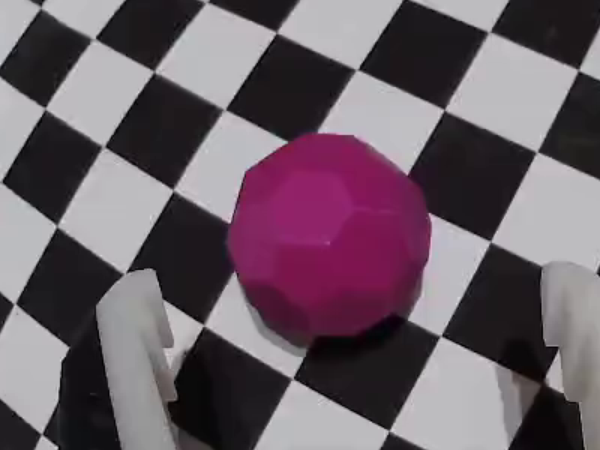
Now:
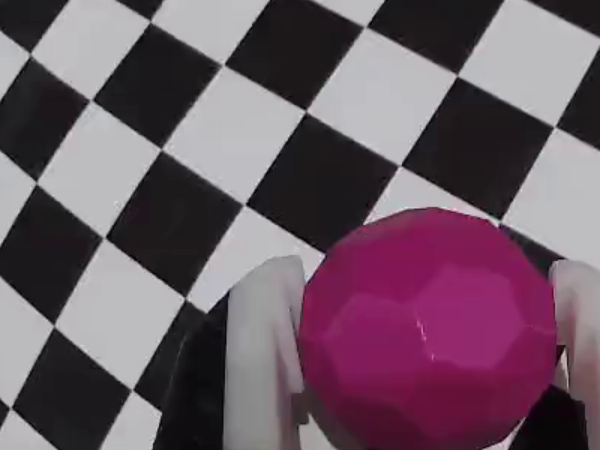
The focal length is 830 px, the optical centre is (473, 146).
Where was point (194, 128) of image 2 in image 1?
[182, 52]
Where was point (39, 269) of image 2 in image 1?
[45, 180]
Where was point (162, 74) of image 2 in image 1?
[155, 13]
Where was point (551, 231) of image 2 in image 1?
[490, 116]
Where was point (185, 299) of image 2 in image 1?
[173, 190]
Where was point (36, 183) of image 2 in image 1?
[45, 109]
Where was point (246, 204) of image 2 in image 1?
[226, 109]
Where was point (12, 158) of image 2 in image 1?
[24, 91]
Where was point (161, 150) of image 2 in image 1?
[153, 72]
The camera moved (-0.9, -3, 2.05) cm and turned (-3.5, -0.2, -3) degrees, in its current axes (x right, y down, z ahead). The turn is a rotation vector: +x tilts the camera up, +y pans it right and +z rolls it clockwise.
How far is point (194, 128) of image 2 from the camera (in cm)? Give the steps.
Same point in image 1: (182, 52)
Lens distortion: too large to triangulate
Depth ≈ 14.5 cm
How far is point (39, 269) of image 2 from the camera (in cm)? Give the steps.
Same point in image 1: (45, 180)
Lens distortion: too large to triangulate
Depth ≈ 13.4 cm
